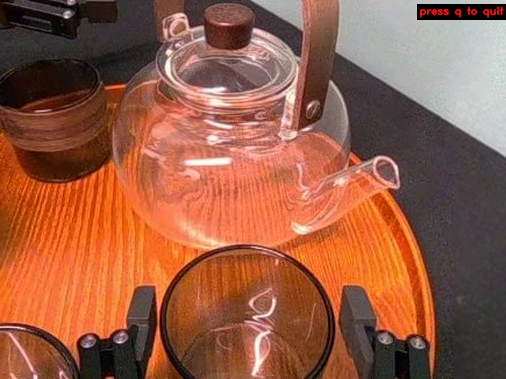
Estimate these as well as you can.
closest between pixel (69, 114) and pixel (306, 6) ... pixel (306, 6)
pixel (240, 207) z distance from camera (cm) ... 24.1
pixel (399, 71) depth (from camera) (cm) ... 41.9
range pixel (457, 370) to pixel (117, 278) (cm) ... 18.1
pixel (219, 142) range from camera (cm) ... 23.1
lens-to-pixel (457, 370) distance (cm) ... 23.1
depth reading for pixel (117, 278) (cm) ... 25.6
